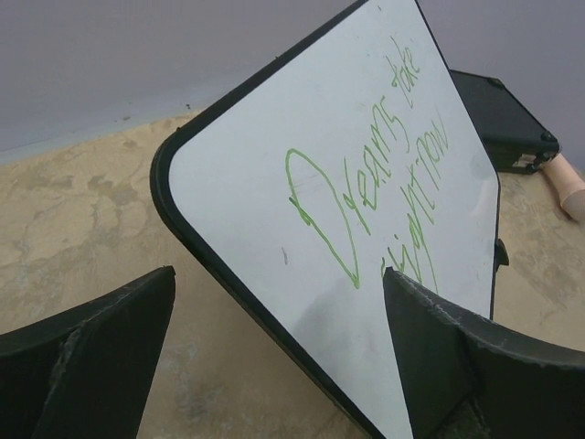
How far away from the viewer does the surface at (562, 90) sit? 66.7 cm
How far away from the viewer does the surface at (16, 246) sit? 28.0 cm
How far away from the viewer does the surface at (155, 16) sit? 37.0 cm
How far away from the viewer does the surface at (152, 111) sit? 43.0 cm
